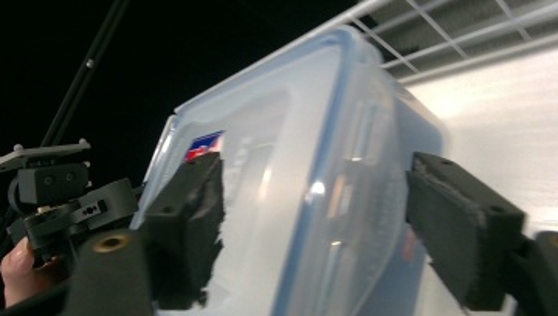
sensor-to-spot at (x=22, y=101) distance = 967 mm
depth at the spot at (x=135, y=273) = 63 mm
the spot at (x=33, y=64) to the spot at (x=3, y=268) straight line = 941 mm
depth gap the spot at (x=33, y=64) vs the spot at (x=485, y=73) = 606 mm
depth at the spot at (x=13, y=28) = 941 mm
